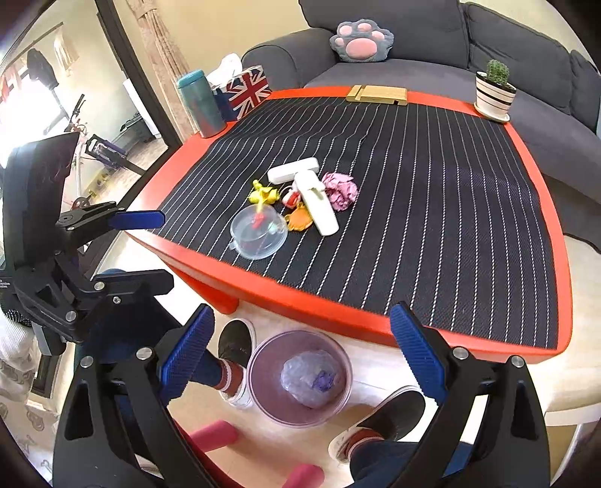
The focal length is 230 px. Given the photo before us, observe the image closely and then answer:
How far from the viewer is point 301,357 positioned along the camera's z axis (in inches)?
22.07

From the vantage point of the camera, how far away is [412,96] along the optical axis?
393mm

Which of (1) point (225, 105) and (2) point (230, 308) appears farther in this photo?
(2) point (230, 308)

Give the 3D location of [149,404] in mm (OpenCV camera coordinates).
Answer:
(-44, 47, 44)

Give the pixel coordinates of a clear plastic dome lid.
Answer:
[258,232]

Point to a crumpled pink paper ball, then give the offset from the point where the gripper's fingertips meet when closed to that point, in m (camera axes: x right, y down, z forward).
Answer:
(341, 189), offset (0.040, -0.090, 0.098)

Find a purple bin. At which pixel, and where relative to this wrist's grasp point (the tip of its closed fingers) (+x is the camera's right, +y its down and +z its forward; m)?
(300, 379), offset (-0.001, 0.321, 0.405)

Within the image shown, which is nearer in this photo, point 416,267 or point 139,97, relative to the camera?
point 416,267

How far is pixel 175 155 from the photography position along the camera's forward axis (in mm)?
459

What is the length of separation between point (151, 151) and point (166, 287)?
239.6 centimetres

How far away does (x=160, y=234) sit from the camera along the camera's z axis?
0.987 ft

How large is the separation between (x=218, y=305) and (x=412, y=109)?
73.6cm

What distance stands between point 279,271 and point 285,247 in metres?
0.03

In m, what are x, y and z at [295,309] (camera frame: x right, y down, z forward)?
(-0.005, 0.058, 0.199)

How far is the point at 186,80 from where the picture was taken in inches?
13.48

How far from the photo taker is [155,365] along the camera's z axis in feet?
0.21

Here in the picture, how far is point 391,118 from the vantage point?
346 mm

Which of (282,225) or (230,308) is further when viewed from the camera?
(230,308)

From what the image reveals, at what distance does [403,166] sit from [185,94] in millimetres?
442

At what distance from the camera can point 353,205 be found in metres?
0.25
